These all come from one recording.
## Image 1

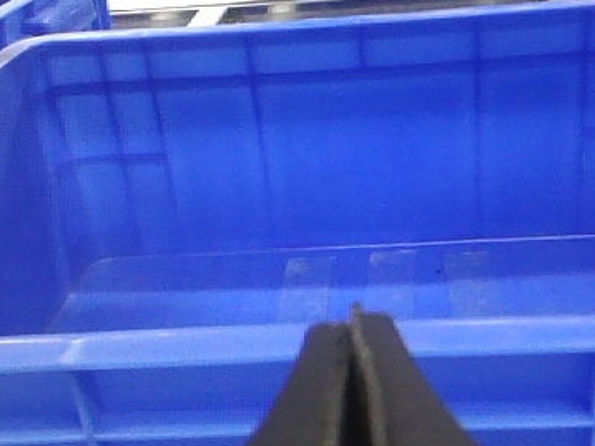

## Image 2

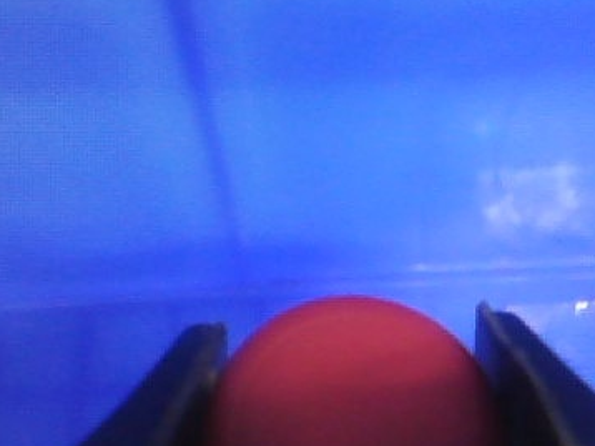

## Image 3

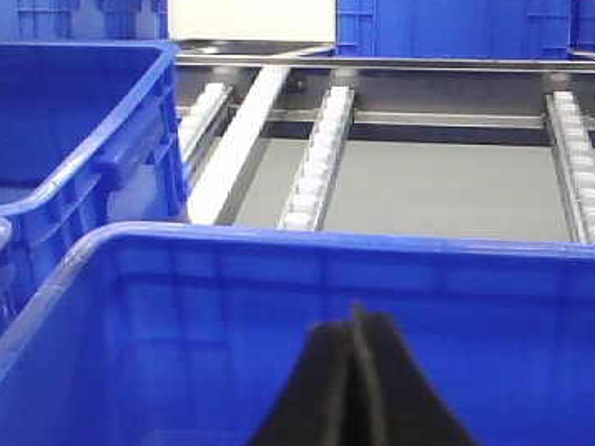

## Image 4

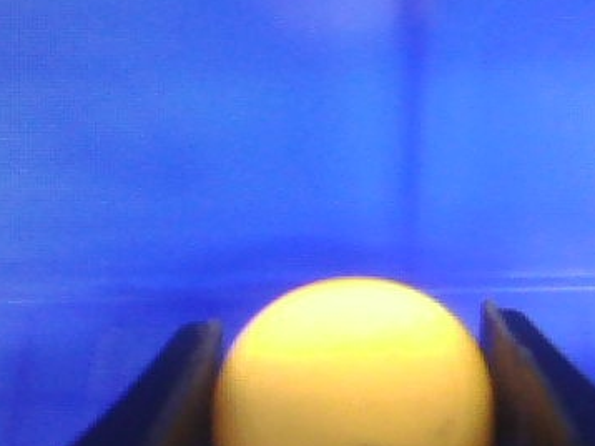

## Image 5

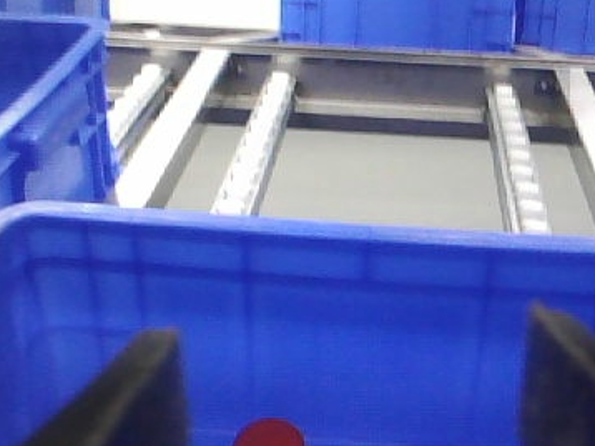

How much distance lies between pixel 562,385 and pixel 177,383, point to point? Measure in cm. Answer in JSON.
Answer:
{"value_cm": 12.2}
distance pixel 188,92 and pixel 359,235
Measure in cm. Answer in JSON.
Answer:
{"value_cm": 60.1}
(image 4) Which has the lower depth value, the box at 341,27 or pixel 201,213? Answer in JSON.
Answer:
{"value": "box at 341,27"}
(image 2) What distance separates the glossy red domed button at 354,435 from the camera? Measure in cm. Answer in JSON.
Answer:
{"value_cm": 9.9}
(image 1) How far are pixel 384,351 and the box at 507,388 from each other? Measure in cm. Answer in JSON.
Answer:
{"value_cm": 13.1}
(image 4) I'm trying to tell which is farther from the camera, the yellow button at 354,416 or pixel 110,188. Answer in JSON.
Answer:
{"value": "pixel 110,188"}
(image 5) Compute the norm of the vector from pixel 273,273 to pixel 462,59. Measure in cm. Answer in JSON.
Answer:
{"value_cm": 71.6}
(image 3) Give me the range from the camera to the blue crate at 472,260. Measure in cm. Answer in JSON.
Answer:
{"value_cm": 46.9}
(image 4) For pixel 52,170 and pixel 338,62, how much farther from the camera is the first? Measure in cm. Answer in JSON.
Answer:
{"value_cm": 3.2}
